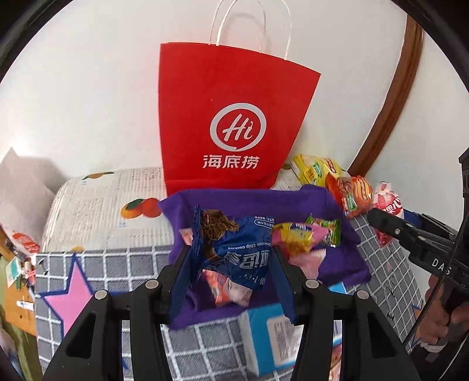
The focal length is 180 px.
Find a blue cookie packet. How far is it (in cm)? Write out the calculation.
Pixel: (232, 246)
Endpoints: (192, 243), (269, 254)
Size in the image = sqrt((269 - 192)^2 + (254 - 243)^2) = 78 px
True size: about 4.8 cm
Distance from the camera = focal length * true size / size in the image = 180 * 4.8 / 78 = 11.1 cm
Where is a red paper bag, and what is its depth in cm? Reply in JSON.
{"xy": [233, 107], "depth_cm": 21.7}
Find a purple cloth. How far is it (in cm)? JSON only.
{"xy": [344, 265], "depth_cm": 29.2}
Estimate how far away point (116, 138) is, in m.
0.30
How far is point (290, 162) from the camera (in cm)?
49.2
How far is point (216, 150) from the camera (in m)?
0.27
